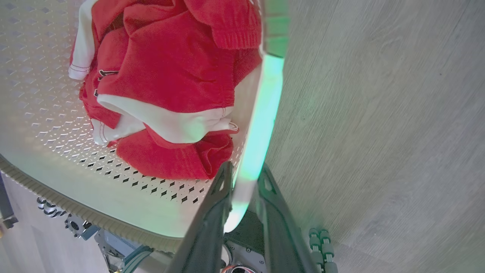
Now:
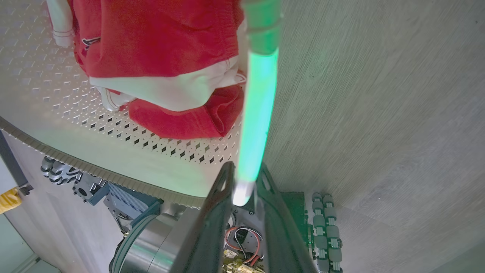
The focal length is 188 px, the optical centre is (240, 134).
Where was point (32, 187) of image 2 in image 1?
[16, 220]
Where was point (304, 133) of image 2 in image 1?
[298, 169]
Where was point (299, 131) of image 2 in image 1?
[294, 167]
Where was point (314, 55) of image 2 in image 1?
[304, 100]
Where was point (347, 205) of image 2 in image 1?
[344, 242]
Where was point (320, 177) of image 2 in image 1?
[316, 213]
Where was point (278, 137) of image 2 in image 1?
[274, 172]
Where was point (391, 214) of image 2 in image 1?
[388, 250]
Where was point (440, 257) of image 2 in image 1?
out of view
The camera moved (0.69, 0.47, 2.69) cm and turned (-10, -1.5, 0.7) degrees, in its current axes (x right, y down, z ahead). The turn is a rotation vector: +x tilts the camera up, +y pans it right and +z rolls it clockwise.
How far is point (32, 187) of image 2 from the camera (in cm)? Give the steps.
Match in image 1: (16, 220)
Lens distortion: too large to triangulate
Depth ≈ 99.1 cm
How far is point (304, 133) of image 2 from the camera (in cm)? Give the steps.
Match in image 1: (298, 169)
Lens distortion: small
With the camera's turn undone = (298, 169) rotated by (10, 1.5, -0.7) degrees = (303, 135)
Disparity in y = 135 - 133 = 2 px, too small to triangulate
Depth ≈ 38.3 cm
